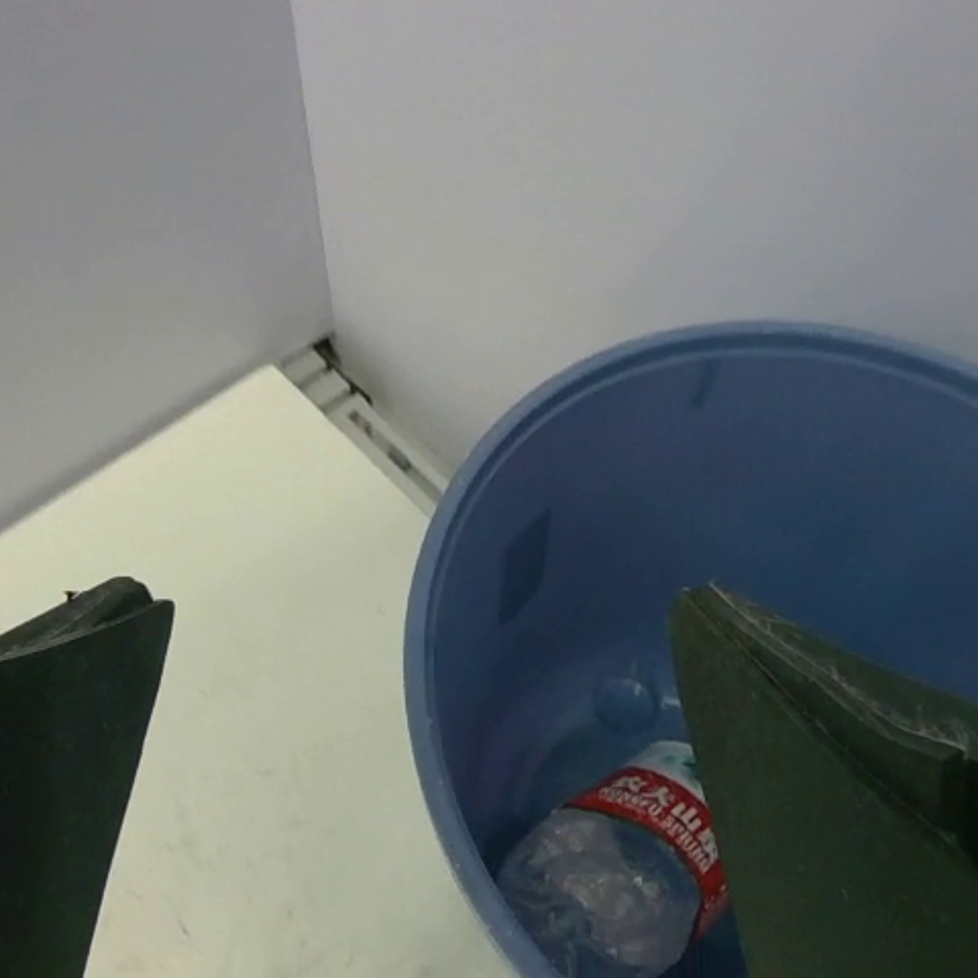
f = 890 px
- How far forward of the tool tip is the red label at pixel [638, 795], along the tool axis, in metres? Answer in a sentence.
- Moving straight along its axis, the tool tip reaches the level of the red label at pixel [638, 795] after 0.049 metres.
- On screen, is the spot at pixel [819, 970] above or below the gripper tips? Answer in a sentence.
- The spot at pixel [819, 970] appears below the gripper tips in the photo.
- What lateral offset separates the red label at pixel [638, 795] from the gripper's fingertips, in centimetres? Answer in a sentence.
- The left-right offset of the red label at pixel [638, 795] with respect to the end effector is 8.5 centimetres to the right.
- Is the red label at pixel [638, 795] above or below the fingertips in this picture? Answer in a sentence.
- The red label at pixel [638, 795] appears below the fingertips in the picture.
